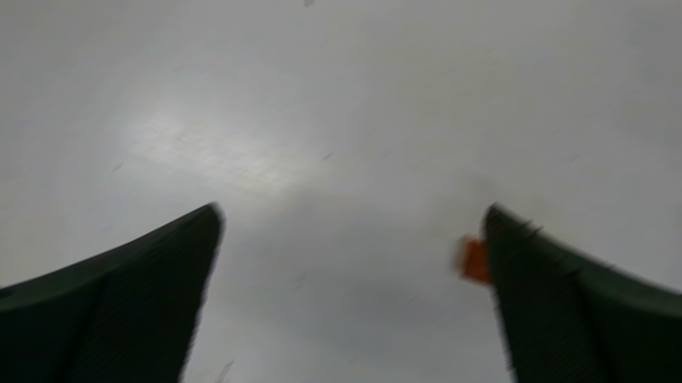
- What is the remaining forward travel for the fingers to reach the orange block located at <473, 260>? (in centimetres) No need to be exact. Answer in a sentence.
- The along-axis distance from the fingertips to the orange block located at <473, 260> works out to 8 cm.
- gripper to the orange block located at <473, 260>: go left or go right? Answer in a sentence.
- Aligning the TCP with the orange block located at <473, 260> requires a shift to the right.
